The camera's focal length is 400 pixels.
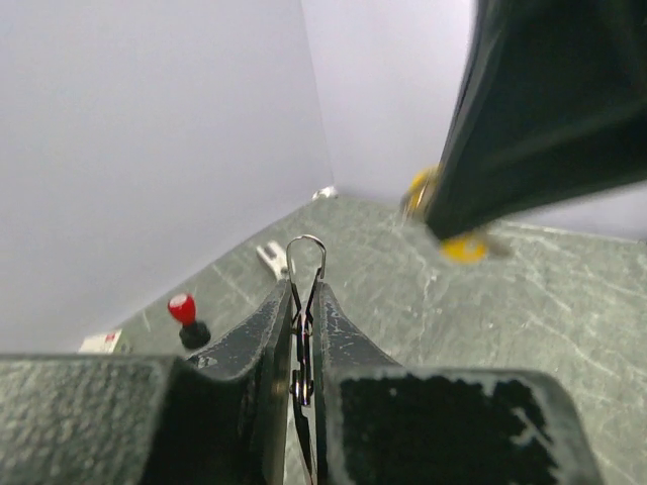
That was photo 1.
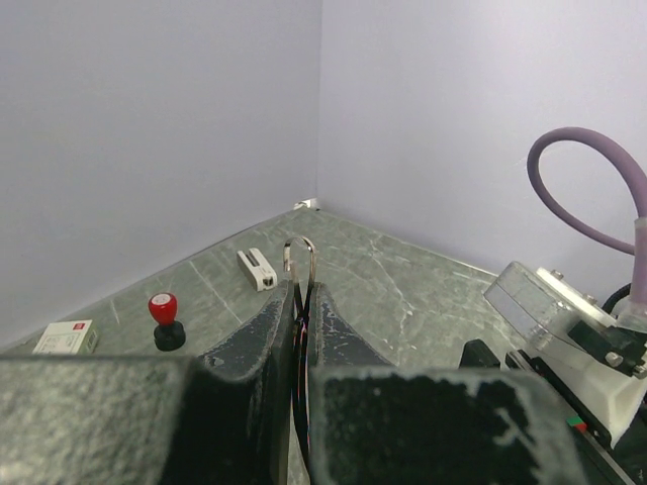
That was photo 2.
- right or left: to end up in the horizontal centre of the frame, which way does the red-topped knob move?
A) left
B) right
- B
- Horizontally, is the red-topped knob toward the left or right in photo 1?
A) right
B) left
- B
